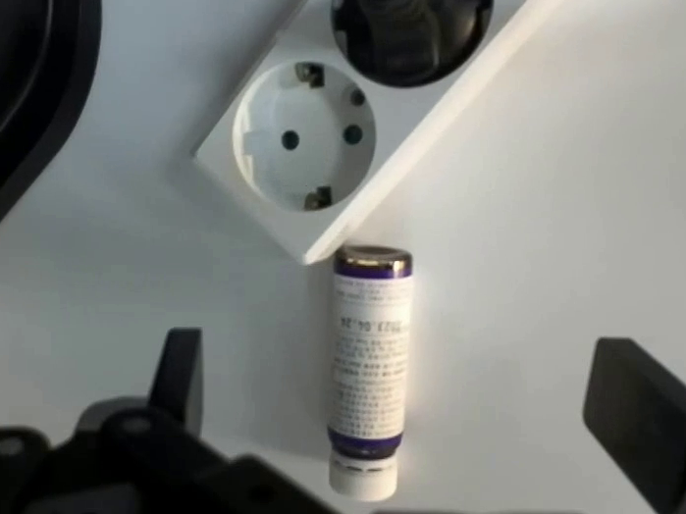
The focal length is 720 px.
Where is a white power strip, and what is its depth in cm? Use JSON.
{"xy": [309, 140], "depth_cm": 20.7}
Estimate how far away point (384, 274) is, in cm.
20.8
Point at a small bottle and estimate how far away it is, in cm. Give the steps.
Pixel: (370, 360)
Edge pixels: (363, 501), (375, 246)
Apparent size = sqrt((375 - 363)**2 + (501 - 246)**2) = 255 px
Real size ~ 8.0 cm
Distance = focal length * real size / apparent size = 720 * 8.0 / 255 = 22.6 cm
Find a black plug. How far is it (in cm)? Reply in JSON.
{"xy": [411, 12], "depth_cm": 15.0}
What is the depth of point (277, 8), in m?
0.226
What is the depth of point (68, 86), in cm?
24.6
